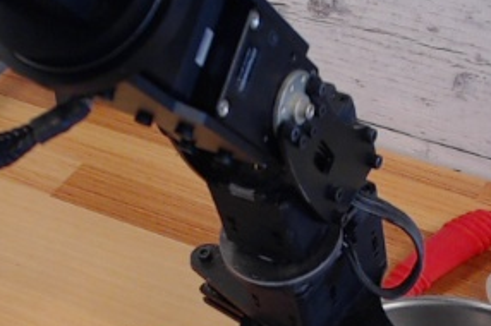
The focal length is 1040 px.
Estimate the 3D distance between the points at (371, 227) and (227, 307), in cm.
7.8
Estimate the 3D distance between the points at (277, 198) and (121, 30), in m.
0.102
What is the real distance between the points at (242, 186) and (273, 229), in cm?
1.7
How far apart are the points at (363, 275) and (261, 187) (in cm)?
7.3
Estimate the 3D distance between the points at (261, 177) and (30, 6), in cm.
11.2
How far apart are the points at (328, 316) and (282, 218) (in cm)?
6.1
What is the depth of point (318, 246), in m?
0.327
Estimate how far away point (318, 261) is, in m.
0.324
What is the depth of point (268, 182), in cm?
30.1
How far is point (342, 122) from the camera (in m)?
0.296
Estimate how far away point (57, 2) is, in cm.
18.9
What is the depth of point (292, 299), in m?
0.335
